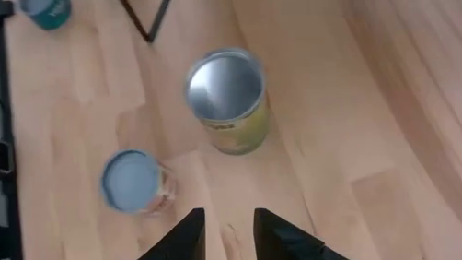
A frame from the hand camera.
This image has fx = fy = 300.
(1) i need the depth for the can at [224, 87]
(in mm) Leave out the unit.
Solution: 239
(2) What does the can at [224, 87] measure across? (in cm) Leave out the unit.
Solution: 6
